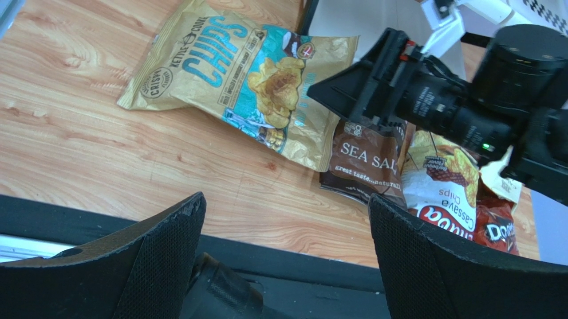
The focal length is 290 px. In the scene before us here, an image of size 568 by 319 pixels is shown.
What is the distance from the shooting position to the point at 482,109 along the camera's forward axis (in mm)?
277

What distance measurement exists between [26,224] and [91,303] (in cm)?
32.4

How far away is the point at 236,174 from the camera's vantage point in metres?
0.407

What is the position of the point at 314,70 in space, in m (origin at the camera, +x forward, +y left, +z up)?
(0.431, -0.040, 0.138)

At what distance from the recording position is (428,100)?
0.985ft

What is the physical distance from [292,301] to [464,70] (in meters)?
0.679

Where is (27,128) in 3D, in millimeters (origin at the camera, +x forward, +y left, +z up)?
(311, 284, 37)

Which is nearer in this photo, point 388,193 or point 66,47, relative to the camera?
point 66,47

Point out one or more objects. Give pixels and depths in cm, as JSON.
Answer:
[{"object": "red bag", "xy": [497, 229], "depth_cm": 54.2}]

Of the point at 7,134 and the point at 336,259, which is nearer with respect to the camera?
the point at 7,134

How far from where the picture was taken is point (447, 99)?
0.964 feet

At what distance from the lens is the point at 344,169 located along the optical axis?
18.01 inches

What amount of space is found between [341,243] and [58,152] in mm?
395

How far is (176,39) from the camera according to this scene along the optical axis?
1.250ft

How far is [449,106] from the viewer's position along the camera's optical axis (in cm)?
29.2

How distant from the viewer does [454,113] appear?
0.291 metres

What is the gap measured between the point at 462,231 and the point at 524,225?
0.386 metres

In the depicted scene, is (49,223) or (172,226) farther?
(49,223)
